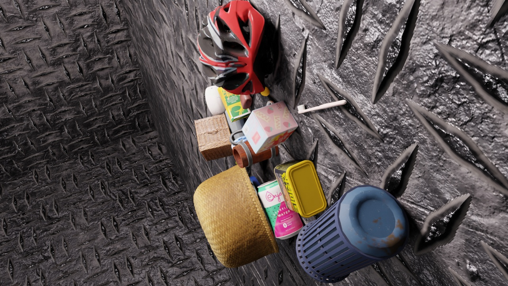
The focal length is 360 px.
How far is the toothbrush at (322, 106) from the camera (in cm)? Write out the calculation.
Edges: (297, 110), (346, 100)
True size across the view ≈ 10.1 cm
Apparent size = √((346 - 297)² + (110 - 100)²) = 50 px
Distance = focal length × true size / apparent size = 360 × 10.1 / 50 = 72.7 cm
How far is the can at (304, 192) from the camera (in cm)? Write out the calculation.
Edges: (291, 160), (312, 216)
True size across the view ≈ 14.9 cm
Apparent size = √((312 - 291)² + (216 - 160)²) = 60 px
Distance = focal length × true size / apparent size = 360 × 14.9 / 60 = 89.4 cm
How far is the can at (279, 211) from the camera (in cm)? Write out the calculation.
Edges: (269, 181), (291, 237)
True size across the view ≈ 17.7 cm
Apparent size = √((291 - 269)² + (237 - 181)²) = 60 px
Distance = focal length × true size / apparent size = 360 × 17.7 / 60 = 106.2 cm
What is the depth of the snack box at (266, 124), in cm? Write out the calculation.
Edges: (245, 138), (291, 113)
True size across the view ≈ 12.8 cm
Apparent size = √((291 - 245)² + (138 - 113)²) = 52 px
Distance = focal length × true size / apparent size = 360 × 12.8 / 52 = 88.6 cm
